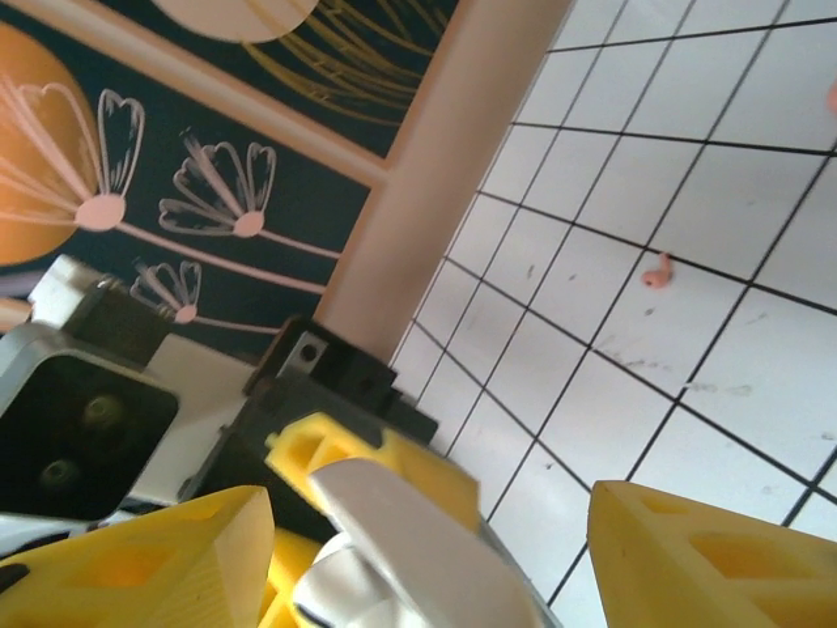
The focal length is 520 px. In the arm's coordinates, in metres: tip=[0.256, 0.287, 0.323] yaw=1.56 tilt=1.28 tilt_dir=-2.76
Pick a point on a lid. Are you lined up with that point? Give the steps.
Lid: at (406, 535)
Going straight down, the gripper lands at: (429, 510)
Error right in the picture: about -0.001 m
Error up in the picture: about -0.005 m
Picture right, in the arm's axes = (cos(yaw), sin(yaw)) = (cos(1.56), sin(1.56)) = (0.011, 1.000)
Picture up, in the arm's axes = (-sin(yaw), cos(yaw)) = (-1.000, 0.011)
Move = error right * picture right + error up * picture up = -0.001 * (0.011, 1.000) + (-0.005) * (-1.000, 0.011) = (0.005, -0.001) m
Goal = tip + move = (0.256, 0.287) + (0.005, -0.001) = (0.261, 0.286) m
Distance to move = sqrt(0.005^2 + (-0.001)^2) = 0.005 m
Lined up (within 0.02 m)? 0.005 < 0.02, so yes
